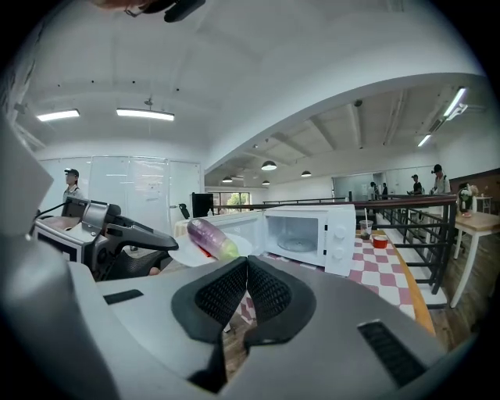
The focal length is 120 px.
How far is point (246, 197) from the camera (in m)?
6.057
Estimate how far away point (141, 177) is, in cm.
252.4
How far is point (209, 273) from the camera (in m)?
0.076
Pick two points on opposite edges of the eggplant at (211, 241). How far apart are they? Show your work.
Real size ≈ 4.8 cm
Edges: (204, 251), (220, 230)
Size in pixels = sqrt((220 - 204)^2 + (251 - 230)^2) = 26 px
